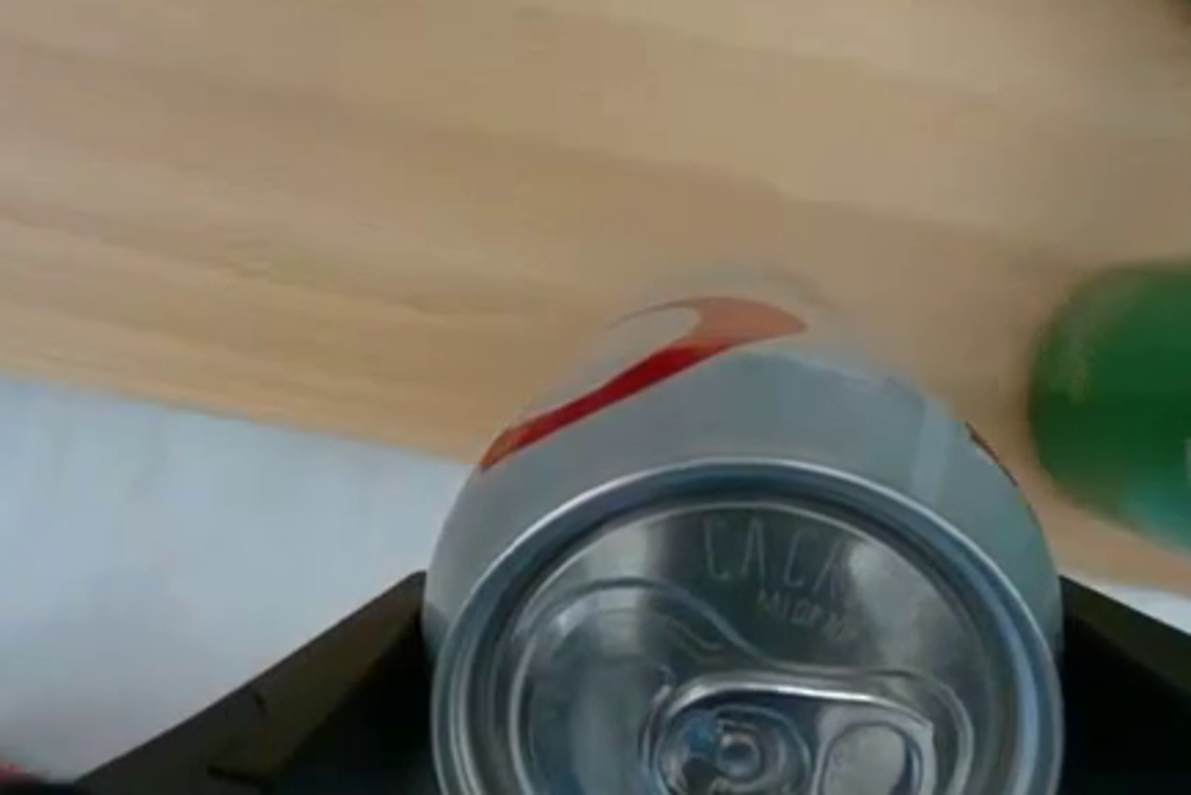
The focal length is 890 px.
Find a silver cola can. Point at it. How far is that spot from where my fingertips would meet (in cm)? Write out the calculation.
Where the fingertips would meet: at (722, 624), depth ≈ 10.9 cm
Silver cola can: at (746, 598), depth ≈ 7.9 cm
Forward = object depth - fingertip depth = 7.9 - 10.9 = -3.0 cm
Right of the fingertips ≈ -0.1 cm
Down from the fingertips ≈ -0.7 cm
Straight-line distance = sqrt(forward^2 + right^2 + down^2) = sqrt((-3.0)^2 + (-0.1)^2 + (-0.7)^2) = 3.1 cm
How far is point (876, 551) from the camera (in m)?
0.077
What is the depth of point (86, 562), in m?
0.267
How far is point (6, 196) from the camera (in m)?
0.202
